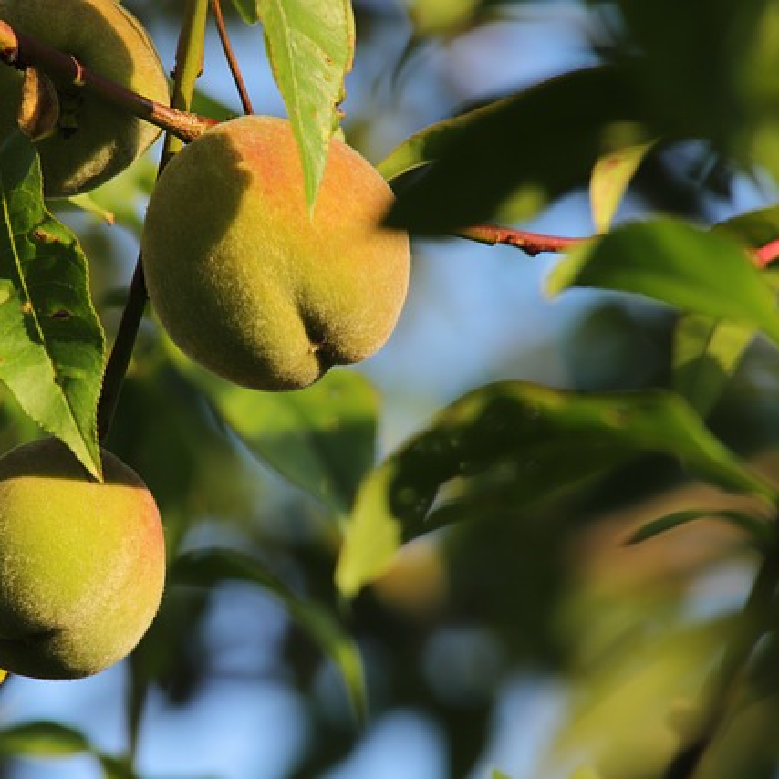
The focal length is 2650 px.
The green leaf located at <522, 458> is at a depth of 24 in.
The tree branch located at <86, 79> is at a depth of 23 in.
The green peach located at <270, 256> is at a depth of 23 in.
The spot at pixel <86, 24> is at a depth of 24 in.
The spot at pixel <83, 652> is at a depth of 24 in.
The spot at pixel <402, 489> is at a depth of 24 in.
